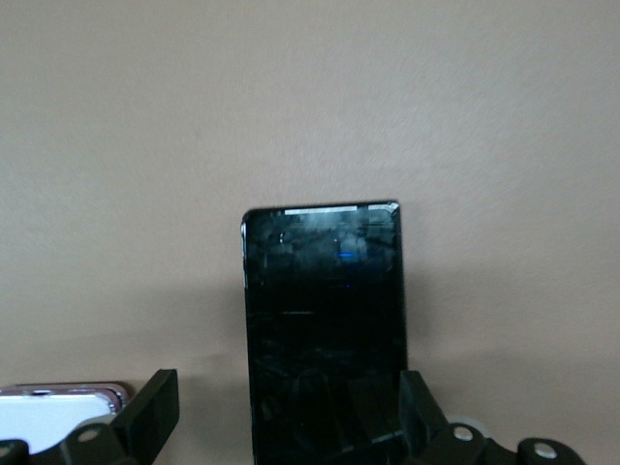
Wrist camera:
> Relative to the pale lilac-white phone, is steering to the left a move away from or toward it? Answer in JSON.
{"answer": "toward"}
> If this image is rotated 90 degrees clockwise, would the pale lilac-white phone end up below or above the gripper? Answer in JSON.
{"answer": "above"}
